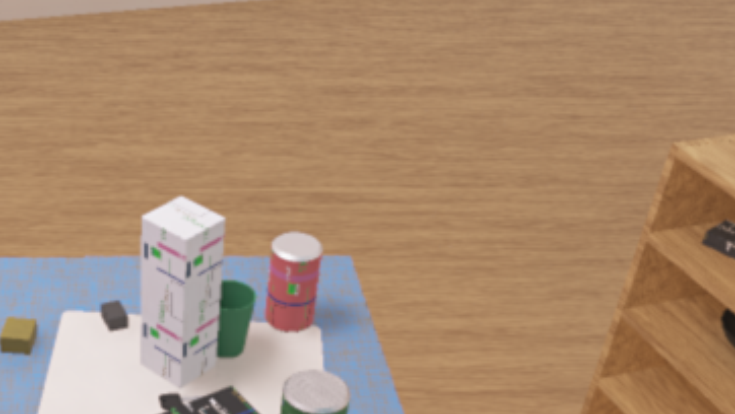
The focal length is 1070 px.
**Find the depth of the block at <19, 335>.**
1.30 m

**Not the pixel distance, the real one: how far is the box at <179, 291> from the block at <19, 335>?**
0.24 m

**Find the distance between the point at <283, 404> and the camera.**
1.16 m

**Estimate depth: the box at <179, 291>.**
1.23 m

